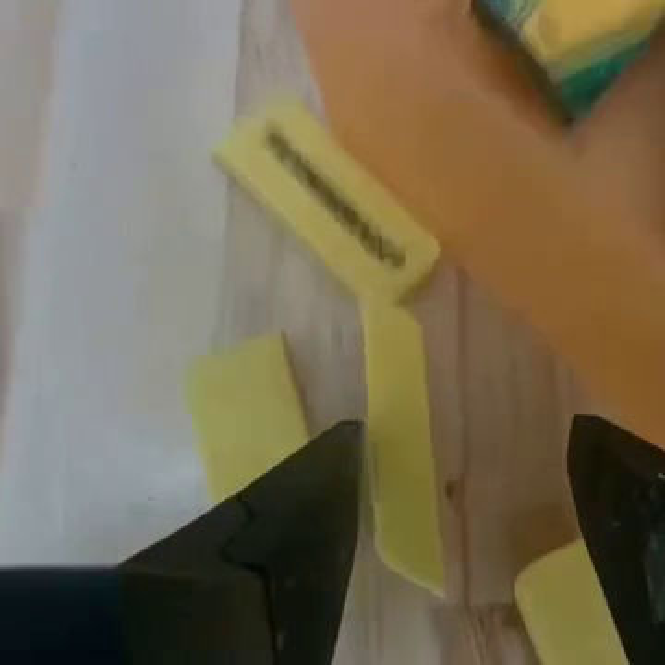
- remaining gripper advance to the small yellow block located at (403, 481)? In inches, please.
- Approximately 0.4 in.
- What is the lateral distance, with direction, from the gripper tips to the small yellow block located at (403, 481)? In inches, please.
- 0.5 in left.
